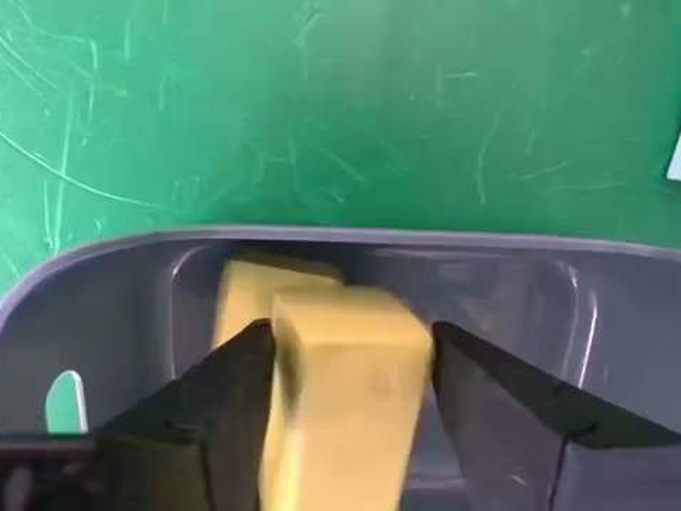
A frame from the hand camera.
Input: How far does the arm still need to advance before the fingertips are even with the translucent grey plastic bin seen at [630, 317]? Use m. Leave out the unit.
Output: 0.030
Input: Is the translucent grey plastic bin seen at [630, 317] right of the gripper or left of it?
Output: right
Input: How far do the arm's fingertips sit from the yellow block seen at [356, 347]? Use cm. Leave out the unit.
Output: 1.8
